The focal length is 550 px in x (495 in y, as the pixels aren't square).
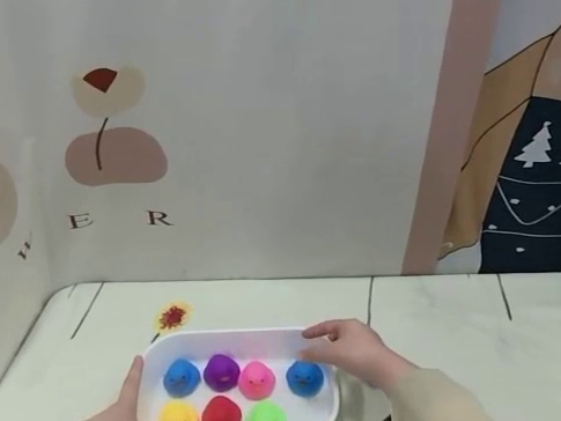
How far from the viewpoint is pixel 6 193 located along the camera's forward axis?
26.96 inches

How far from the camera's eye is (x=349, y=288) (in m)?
0.867

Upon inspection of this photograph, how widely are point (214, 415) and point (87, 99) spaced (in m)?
0.449

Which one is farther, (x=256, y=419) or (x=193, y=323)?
(x=193, y=323)

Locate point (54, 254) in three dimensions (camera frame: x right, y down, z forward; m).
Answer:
(-0.344, 0.071, 0.851)

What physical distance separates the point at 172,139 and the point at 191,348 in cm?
30.7

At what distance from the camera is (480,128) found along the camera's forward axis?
2.242 feet

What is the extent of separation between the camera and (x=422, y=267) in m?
0.853

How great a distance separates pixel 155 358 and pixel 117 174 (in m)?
0.274

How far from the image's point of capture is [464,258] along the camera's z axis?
2.728ft

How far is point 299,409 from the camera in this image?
0.689 meters

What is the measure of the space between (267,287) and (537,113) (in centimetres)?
49.0

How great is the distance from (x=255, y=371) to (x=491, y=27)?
1.756 feet

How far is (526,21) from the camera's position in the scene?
23.06 inches

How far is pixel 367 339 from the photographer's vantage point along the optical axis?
611mm

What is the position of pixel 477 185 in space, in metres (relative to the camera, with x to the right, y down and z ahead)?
(0.271, -0.038, 0.748)

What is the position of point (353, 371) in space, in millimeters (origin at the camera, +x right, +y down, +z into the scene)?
(77, 185, 595)

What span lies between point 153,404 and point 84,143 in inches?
14.83

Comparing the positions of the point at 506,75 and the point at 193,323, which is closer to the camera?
the point at 506,75

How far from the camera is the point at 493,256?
0.832 m
